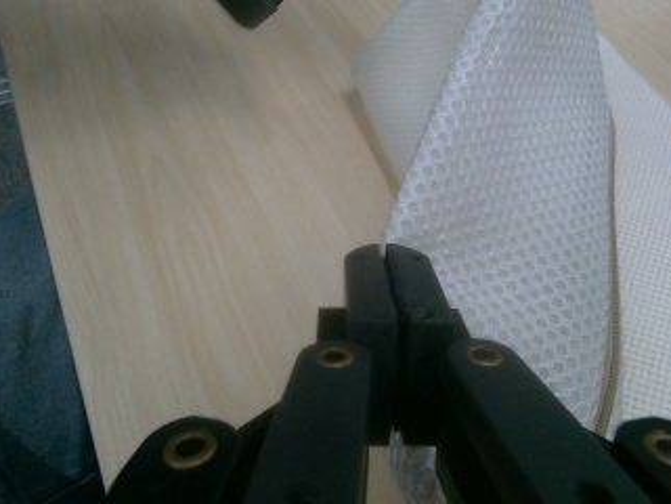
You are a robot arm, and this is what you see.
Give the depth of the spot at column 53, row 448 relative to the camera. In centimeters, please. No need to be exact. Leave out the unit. 27
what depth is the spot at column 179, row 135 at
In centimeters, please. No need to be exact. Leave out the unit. 27
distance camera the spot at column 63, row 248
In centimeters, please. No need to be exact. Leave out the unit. 24
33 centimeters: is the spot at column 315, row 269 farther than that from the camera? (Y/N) N.
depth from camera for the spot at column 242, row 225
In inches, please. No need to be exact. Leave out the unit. 10
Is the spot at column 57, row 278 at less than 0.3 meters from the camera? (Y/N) Y.
